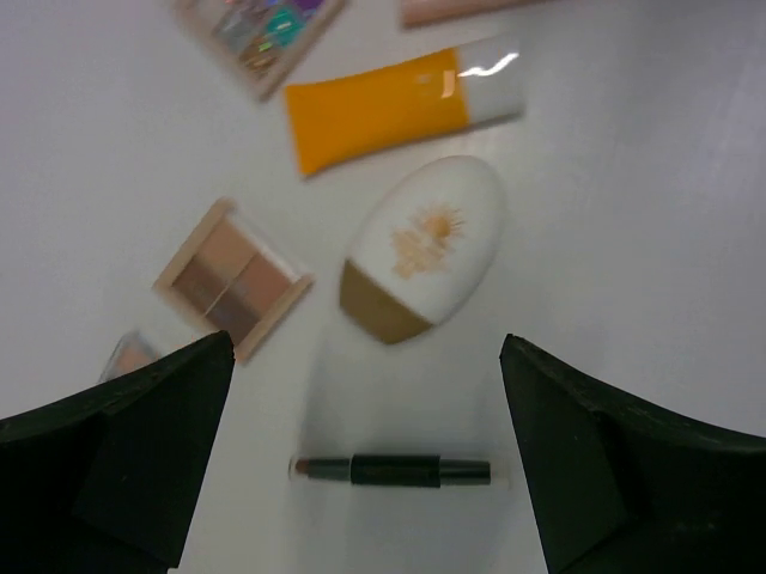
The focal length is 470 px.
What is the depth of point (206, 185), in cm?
26.1
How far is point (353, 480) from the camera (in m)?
0.258
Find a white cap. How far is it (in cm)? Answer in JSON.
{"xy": [492, 81], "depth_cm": 21.8}
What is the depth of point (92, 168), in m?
0.273
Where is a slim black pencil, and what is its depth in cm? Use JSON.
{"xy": [395, 469], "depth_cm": 25.2}
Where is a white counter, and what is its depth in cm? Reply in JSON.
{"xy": [669, 239], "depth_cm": 22.0}
